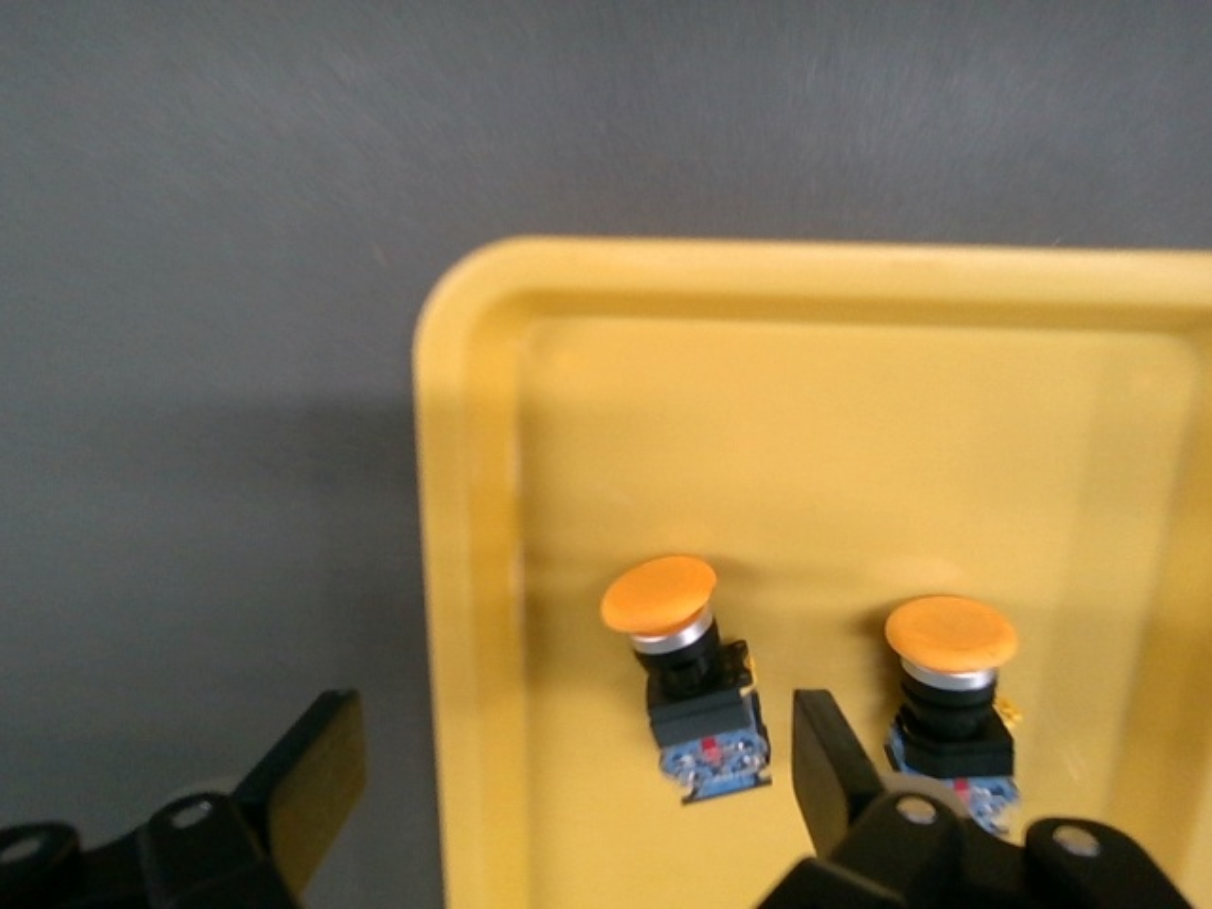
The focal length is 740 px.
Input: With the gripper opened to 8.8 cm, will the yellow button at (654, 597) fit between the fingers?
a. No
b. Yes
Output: b
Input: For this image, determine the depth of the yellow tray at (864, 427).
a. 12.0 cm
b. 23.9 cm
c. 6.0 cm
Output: b
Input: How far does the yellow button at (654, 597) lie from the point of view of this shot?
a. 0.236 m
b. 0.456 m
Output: a
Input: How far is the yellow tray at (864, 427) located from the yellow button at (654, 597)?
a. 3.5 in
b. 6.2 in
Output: a
